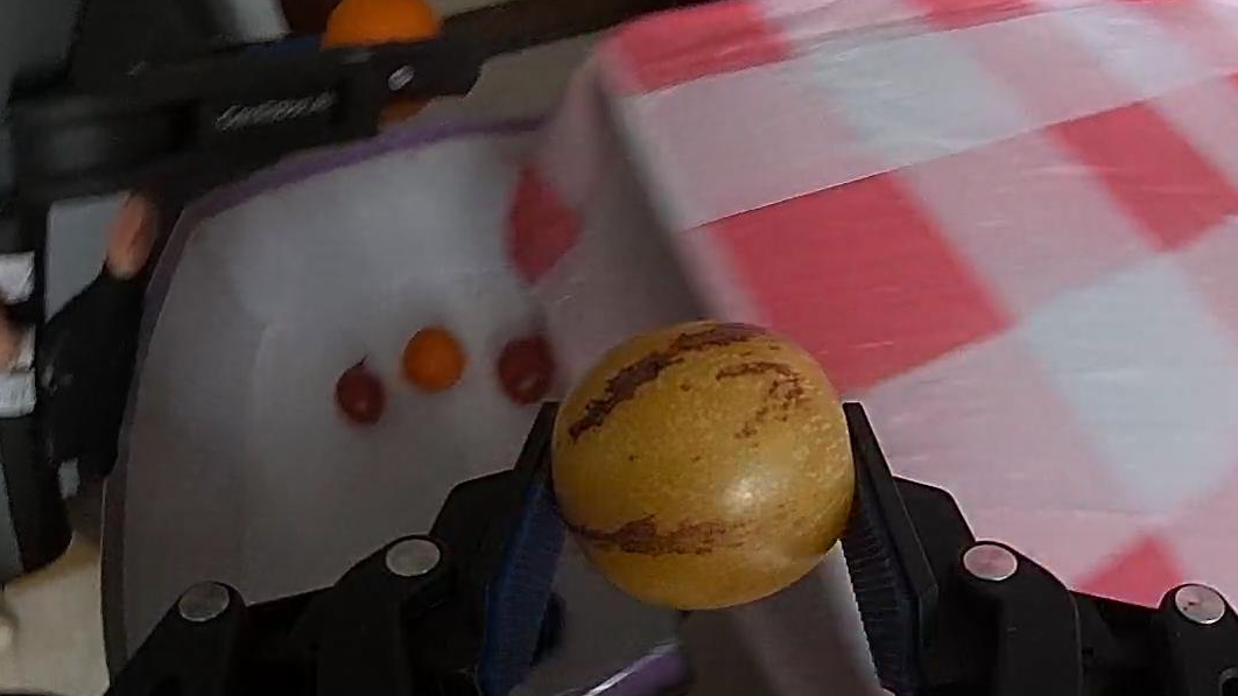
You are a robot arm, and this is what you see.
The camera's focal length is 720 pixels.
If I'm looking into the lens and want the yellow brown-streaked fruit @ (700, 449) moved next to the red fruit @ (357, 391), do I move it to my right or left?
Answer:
Right.
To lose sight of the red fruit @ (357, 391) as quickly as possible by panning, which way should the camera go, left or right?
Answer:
Right.
